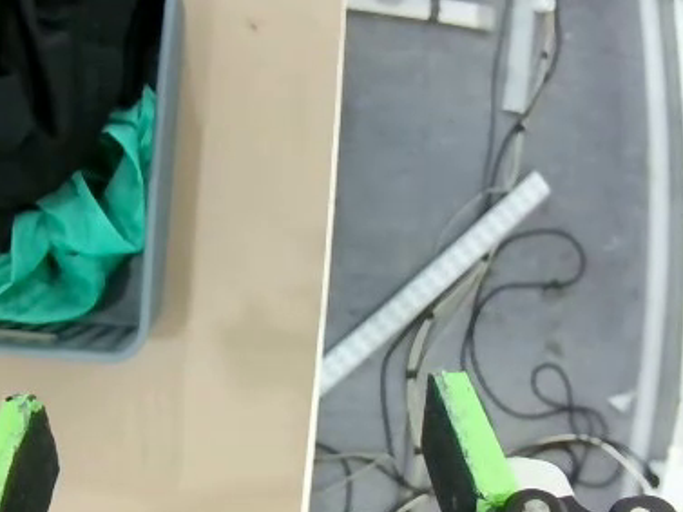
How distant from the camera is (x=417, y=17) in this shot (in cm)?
148.3

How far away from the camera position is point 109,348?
37.7 centimetres

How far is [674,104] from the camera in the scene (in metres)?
1.520

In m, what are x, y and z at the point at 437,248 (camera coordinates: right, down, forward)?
(0.218, -0.016, 1.486)

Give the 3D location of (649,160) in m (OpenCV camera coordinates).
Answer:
(0.794, -0.242, 1.557)

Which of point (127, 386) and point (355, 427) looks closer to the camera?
point (127, 386)

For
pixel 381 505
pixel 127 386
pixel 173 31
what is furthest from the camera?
pixel 381 505

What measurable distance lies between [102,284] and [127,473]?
0.170 metres

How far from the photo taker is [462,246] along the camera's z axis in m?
1.479

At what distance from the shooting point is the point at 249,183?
1.685ft

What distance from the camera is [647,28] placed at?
155.8cm

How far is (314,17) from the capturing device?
1.723ft

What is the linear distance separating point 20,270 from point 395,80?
4.030 ft

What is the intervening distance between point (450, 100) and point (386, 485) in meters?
0.892

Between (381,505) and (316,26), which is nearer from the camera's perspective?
(316,26)

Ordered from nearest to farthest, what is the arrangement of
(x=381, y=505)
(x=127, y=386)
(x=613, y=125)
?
(x=127, y=386) → (x=381, y=505) → (x=613, y=125)

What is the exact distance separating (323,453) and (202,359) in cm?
99.6

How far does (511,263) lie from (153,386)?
1150mm

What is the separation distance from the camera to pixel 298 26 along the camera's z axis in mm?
523

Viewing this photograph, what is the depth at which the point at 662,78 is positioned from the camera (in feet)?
5.068

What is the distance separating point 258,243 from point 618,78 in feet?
4.509

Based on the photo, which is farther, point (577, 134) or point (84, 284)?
point (577, 134)

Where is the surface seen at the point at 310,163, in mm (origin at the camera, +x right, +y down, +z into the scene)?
(-24, -73, 521)
